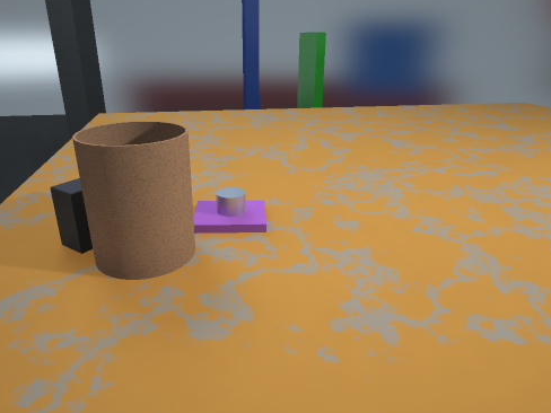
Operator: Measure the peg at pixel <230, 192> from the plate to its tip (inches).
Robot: 0.8 in
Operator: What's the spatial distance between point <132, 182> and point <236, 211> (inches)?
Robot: 5.1 in
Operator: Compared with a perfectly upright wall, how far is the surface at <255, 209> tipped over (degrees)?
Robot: 90°
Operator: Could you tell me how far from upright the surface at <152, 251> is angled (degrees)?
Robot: 0°
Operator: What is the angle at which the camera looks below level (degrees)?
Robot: 24°
